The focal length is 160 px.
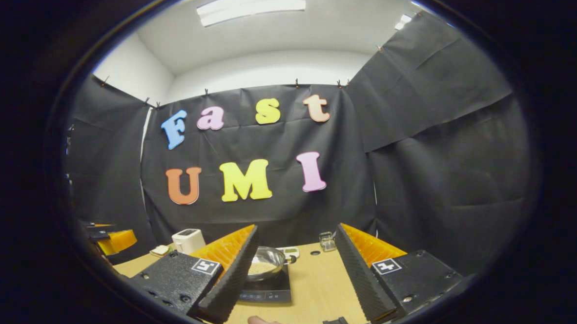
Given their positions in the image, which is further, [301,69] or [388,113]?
[301,69]

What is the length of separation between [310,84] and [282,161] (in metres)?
0.950

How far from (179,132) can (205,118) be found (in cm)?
31.1

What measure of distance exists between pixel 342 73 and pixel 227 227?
292.3 cm

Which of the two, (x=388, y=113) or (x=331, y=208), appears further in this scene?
(x=331, y=208)

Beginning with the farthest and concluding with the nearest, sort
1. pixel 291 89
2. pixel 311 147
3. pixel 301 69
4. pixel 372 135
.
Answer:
1. pixel 301 69
2. pixel 291 89
3. pixel 311 147
4. pixel 372 135

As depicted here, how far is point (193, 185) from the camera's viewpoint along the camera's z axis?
1.057 meters

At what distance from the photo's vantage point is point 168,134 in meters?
1.183

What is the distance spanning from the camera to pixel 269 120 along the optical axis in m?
1.257

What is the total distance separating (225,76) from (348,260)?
3.094m

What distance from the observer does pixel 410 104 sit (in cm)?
60.0

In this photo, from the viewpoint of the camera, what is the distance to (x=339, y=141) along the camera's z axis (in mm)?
1188

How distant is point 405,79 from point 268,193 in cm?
123.3

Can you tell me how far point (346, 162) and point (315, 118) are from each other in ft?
1.591

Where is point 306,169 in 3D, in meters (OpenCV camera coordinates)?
(0.127, 0.059, 1.118)

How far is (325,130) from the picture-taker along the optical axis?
47.61 inches

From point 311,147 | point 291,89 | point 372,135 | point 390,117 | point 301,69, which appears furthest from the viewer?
point 301,69

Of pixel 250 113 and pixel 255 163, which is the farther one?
pixel 250 113

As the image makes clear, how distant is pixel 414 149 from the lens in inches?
24.76

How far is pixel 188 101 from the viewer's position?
4.384ft

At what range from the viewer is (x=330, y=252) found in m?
0.680

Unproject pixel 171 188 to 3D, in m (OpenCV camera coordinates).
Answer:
(-0.982, 0.236, 1.021)

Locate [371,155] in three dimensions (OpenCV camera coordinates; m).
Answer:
(0.607, -0.057, 1.040)
